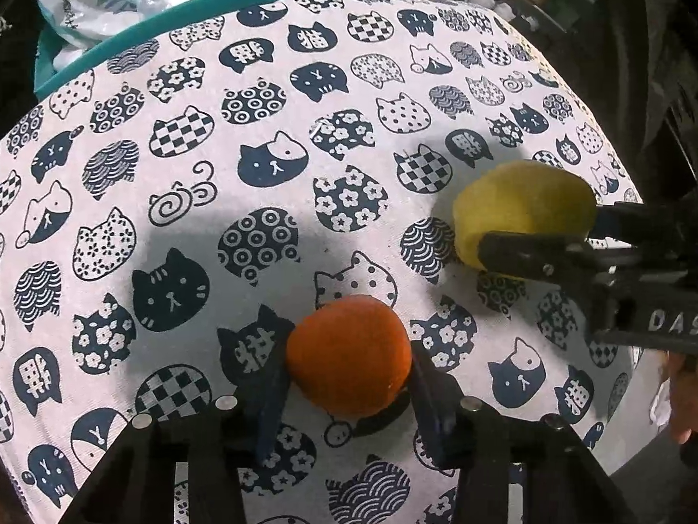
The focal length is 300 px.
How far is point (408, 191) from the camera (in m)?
0.165
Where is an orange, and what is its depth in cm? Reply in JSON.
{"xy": [349, 355], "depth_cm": 9.0}
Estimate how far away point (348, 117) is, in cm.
16.9
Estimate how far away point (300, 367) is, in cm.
9.5
